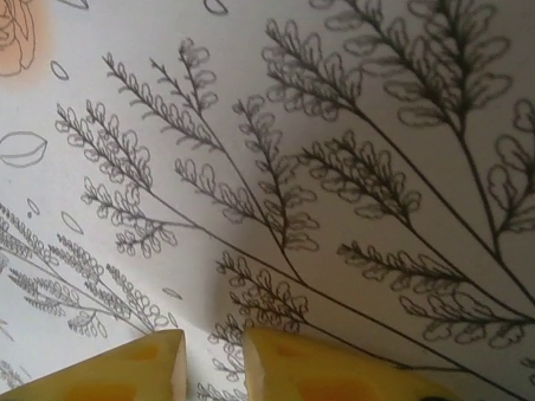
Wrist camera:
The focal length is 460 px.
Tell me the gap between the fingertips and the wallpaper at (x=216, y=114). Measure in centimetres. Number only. 4.9
